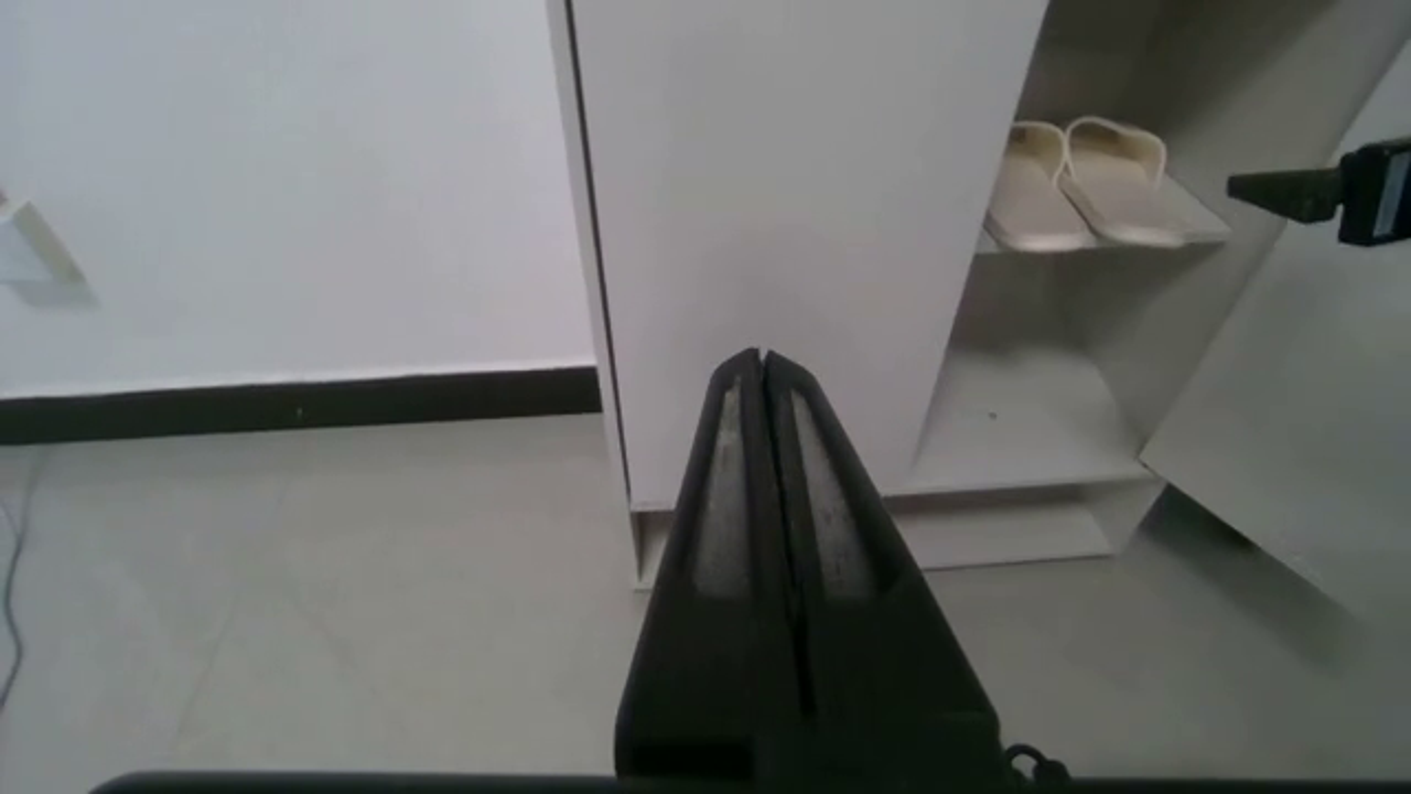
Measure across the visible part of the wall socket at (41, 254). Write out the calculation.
Real span: about 5.4 cm
Opposite edges: (41, 215), (41, 281)
Span in the image = 281 - 215 = 66 px
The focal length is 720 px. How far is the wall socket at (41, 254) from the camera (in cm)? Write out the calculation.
Depth = focal length * real span / span in the image = 720 * 5.4 / 66 = 58.9 cm
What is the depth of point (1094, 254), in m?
0.616
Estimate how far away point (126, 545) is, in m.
0.643
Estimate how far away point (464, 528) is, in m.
0.655
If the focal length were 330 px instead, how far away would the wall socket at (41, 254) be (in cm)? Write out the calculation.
Depth = focal length * real span / span in the image = 330 * 5.4 / 66 = 27.0 cm
